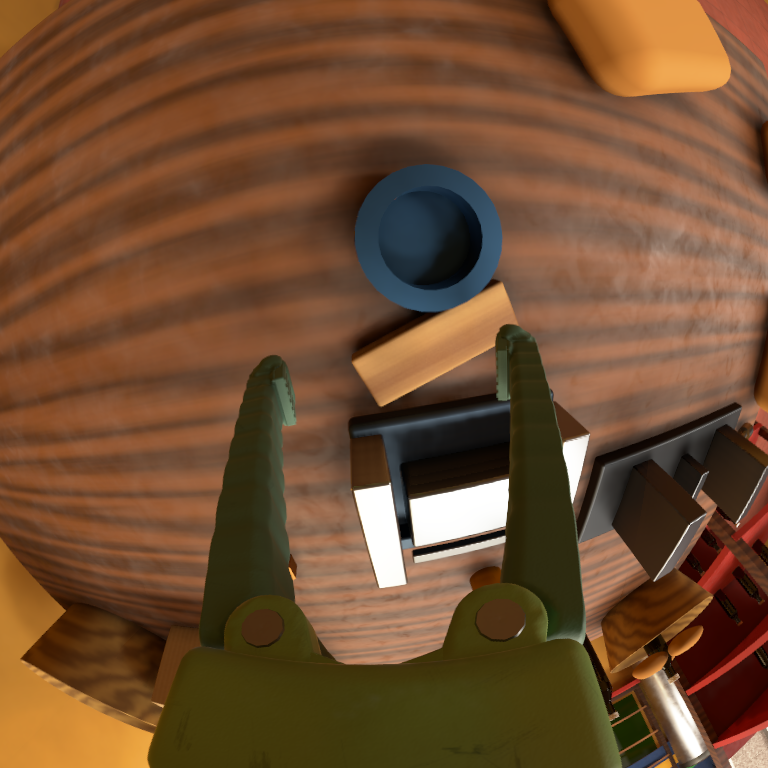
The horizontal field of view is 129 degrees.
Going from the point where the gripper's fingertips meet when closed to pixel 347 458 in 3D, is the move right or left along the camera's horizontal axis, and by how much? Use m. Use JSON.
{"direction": "left", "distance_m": 0.042}

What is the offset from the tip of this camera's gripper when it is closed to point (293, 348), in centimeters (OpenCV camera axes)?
(-8.2, -1.8, 4.7)

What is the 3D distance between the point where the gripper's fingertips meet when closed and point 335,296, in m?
0.080

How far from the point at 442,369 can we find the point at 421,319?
0.150 feet

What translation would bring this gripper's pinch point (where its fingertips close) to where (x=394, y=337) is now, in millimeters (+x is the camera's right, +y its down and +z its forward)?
(3, -24, 35)

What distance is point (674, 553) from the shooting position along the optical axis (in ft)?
0.902

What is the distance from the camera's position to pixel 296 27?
164 millimetres

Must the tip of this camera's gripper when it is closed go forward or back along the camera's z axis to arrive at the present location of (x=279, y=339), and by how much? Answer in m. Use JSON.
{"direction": "forward", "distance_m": 0.042}

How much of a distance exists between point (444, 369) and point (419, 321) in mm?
46

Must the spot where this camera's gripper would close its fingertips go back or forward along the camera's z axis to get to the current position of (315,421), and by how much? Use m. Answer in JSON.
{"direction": "forward", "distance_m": 0.077}

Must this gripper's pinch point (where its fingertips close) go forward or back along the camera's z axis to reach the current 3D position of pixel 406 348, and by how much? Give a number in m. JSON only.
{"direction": "forward", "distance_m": 0.038}

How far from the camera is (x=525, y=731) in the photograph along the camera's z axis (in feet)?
0.080

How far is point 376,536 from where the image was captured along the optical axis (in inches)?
10.12

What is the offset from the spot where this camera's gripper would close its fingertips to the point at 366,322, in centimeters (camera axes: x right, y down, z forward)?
(-2.0, -3.8, 4.5)

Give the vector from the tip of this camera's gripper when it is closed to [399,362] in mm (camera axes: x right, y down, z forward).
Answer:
(7, -5, 43)

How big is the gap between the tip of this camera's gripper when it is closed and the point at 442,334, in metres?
0.062

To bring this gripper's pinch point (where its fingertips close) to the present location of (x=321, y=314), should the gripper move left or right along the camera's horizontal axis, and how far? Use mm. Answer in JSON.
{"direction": "left", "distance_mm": 57}

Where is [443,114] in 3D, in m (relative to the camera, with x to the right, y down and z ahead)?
(0.048, -0.216, 0.212)

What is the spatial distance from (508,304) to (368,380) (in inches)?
5.21

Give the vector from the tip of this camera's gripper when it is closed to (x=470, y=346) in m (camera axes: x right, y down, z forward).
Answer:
(0.066, -0.019, 0.043)
